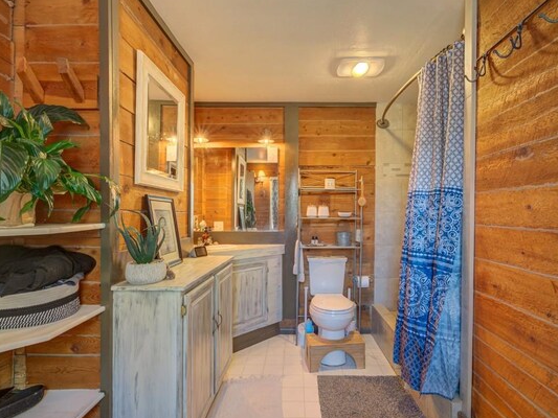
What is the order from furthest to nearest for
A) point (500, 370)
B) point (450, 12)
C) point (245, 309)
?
point (245, 309) > point (450, 12) > point (500, 370)

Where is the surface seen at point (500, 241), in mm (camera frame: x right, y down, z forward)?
(946, 140, 1113)

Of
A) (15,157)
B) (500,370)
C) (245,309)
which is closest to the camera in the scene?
(15,157)

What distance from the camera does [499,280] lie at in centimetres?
112

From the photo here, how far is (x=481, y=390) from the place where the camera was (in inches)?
48.1

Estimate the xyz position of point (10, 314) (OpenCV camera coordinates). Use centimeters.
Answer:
(-93, 37, 104)

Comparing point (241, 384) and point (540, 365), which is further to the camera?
point (241, 384)

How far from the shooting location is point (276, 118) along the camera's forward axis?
117 inches

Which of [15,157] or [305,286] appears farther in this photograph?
[305,286]

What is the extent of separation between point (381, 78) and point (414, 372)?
2235 mm

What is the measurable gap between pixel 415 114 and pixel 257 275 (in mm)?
2349

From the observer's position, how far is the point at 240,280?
250cm

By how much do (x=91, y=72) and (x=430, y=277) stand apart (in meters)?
1.98

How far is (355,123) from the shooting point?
2960 mm

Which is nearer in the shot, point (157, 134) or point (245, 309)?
point (157, 134)

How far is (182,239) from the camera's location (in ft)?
6.98

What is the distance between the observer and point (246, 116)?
2.99 m

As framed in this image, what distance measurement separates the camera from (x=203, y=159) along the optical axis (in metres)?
2.99

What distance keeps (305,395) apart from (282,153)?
2.18 meters

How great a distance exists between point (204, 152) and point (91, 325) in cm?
202

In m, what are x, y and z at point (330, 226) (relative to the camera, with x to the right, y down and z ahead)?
(0.57, 0.19, 2.97)

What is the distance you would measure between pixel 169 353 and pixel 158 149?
1.14 metres

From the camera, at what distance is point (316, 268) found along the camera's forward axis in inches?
108
